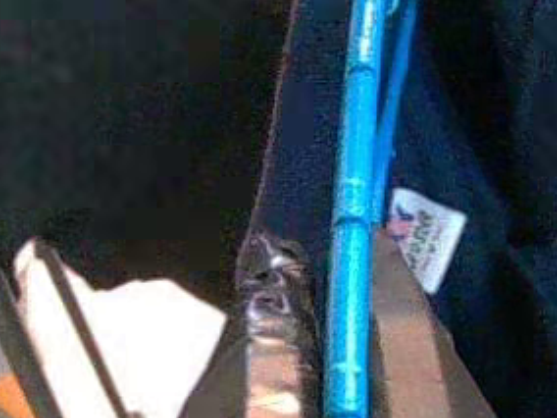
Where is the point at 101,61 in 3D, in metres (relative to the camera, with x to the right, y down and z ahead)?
(-0.078, -0.065, 0.340)

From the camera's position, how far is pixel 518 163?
0.166m

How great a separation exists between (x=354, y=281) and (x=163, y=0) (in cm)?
27.1

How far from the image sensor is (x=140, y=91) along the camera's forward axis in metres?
0.346

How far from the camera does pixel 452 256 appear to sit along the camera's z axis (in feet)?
0.569

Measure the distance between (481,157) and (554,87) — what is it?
2.2cm

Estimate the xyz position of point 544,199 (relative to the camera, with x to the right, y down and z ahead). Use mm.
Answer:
(55, -2, 168)

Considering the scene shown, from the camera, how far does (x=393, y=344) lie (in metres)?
0.075

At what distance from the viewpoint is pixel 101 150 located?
36.4 centimetres

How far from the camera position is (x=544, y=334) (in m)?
0.165

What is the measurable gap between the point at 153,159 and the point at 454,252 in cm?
21.7

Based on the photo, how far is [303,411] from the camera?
71mm

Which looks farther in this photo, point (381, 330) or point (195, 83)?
point (195, 83)

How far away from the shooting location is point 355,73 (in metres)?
0.089

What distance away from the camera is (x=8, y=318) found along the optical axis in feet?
1.384

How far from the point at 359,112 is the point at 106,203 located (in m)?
0.310

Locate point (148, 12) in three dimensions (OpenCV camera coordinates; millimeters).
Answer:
(-55, -83, 327)

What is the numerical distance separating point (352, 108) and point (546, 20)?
0.076 m
